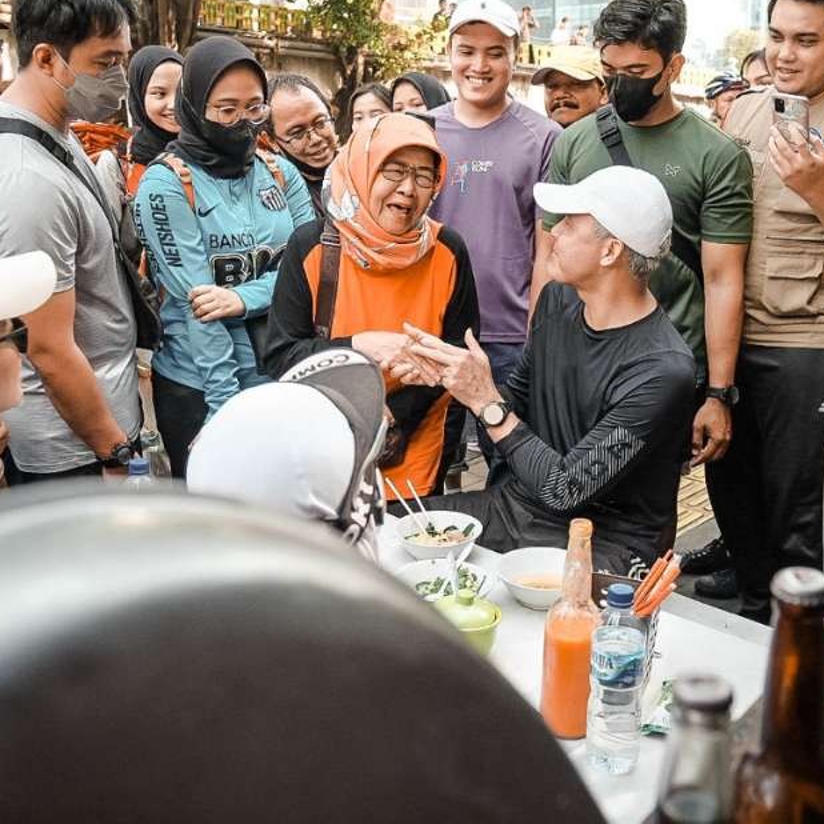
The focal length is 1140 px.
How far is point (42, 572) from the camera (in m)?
0.535
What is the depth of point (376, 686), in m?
0.565
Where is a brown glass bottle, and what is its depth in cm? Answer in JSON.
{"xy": [795, 718], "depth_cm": 86.8}
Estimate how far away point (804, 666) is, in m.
0.861
